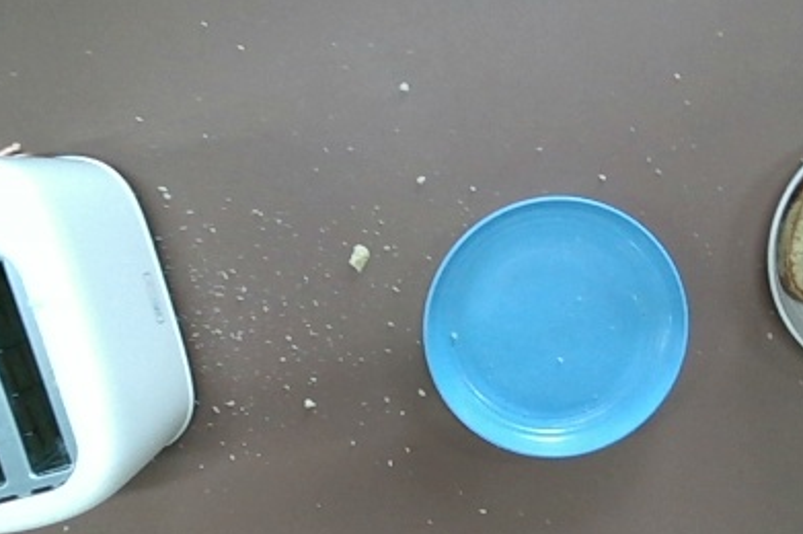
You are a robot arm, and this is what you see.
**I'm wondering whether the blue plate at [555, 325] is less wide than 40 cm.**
yes

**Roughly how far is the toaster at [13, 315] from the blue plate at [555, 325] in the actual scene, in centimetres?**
37.0 cm

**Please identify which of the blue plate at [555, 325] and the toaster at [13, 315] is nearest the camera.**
the toaster

